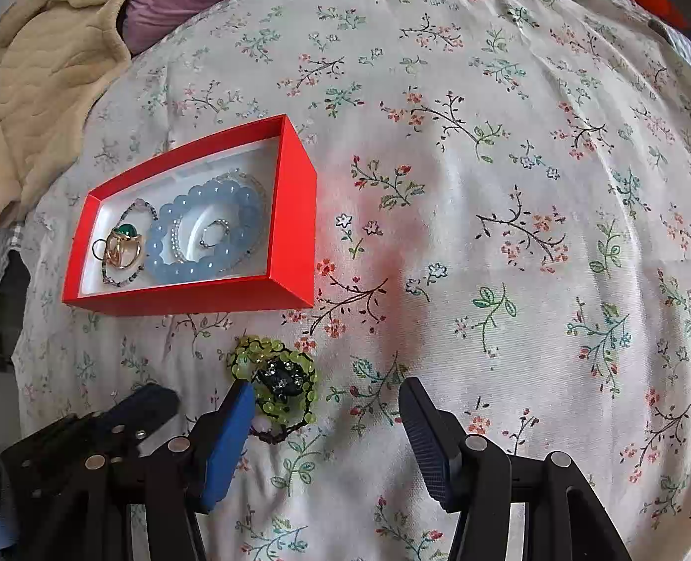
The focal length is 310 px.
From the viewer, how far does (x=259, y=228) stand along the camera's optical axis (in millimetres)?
146

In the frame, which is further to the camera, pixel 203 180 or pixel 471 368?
pixel 203 180

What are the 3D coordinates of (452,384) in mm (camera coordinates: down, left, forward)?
(47, -50, 128)

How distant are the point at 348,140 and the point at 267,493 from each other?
223 millimetres

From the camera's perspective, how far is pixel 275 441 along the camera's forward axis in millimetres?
144

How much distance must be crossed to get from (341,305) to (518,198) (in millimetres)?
120

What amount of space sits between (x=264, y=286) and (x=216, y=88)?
0.23 meters

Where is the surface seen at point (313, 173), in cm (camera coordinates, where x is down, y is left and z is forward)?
(-6.8, 2.0, 18.4)

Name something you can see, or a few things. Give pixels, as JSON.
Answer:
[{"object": "green bead bracelet", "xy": [276, 379]}]

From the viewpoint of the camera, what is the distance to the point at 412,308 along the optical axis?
14.7 cm

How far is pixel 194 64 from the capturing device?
23.4cm

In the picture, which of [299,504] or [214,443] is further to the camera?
[299,504]

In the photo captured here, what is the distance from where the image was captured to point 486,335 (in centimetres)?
13.1

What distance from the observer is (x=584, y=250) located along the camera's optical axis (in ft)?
0.43

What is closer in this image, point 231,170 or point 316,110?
point 231,170

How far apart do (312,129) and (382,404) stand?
18.3 cm

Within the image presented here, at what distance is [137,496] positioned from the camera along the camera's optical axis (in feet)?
0.17

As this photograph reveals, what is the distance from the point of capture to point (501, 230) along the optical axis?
148 millimetres
